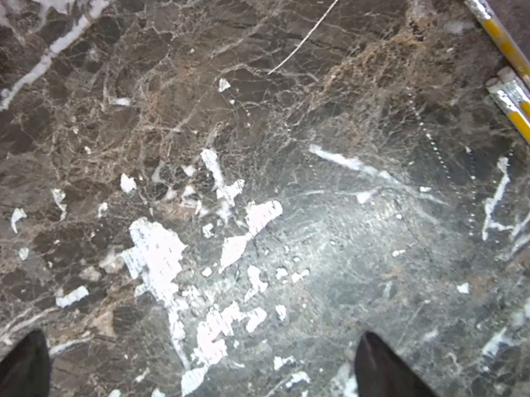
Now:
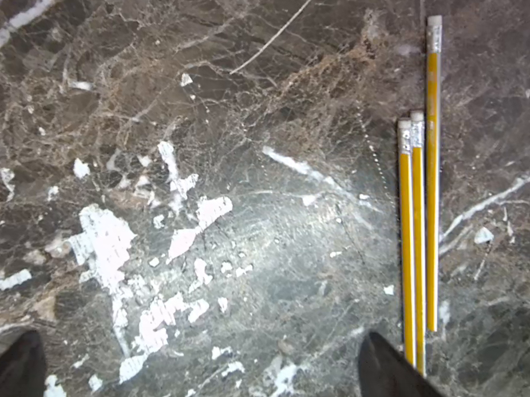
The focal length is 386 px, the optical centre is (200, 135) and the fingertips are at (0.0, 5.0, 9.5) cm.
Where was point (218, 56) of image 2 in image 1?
[255, 57]
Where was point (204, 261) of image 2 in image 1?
[257, 268]
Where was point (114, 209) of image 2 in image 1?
[163, 221]
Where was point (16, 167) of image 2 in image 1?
[67, 187]
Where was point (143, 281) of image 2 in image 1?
[197, 291]
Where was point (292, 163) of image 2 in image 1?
[342, 160]
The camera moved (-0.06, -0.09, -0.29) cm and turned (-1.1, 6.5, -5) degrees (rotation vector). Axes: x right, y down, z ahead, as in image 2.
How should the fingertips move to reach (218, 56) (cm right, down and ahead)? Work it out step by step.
Same point in image 1: (255, 57)
Lens distortion: small
With the camera's turn undone = (255, 57) rotated by (1.1, -6.5, 5) degrees = (218, 53)
Shift in y = 53 − 56 = -3 px, too small to triangulate
Estimated depth ≈ 20.9 cm
Right of the camera ≈ 1.0 cm
Down from the camera ≈ -4.0 cm
From the fingertips = (right, down, depth) − fingertips = (1.0, -4.0, 20.9) − (0.0, 5.0, 9.5) = (1.0, -9.0, 11.4) cm
Between the fingers? no
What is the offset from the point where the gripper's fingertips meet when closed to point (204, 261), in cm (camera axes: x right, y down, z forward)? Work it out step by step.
Same point in image 1: (257, 268)
Lens distortion: small
With the camera's turn undone = (257, 268) rotated by (1.1, -6.5, 5) degrees = (201, 261)
Shift in x = 201 − 204 = -3 px, too small to triangulate
Estimated depth ≈ 22.7 cm
Right of the camera ≈ 0.2 cm
Down from the camera ≈ 7.0 cm
From the fingertips = (right, down, depth) − fingertips = (0.2, 7.0, 22.7) − (0.0, 5.0, 9.5) = (0.2, 2.0, 13.2) cm
Between the fingers? no
